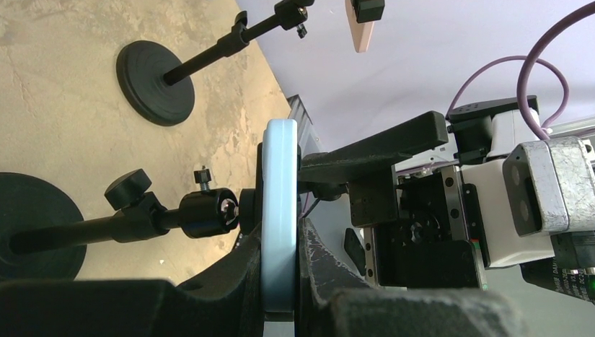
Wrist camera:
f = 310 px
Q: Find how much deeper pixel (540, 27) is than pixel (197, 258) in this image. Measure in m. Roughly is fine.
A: 0.21 m.
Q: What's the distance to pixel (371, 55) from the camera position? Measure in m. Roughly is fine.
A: 0.74 m.
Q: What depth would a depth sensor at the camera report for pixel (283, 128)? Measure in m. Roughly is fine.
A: 0.12 m.
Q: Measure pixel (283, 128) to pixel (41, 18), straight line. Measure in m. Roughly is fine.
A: 0.33 m.
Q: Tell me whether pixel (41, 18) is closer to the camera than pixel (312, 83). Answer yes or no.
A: Yes.
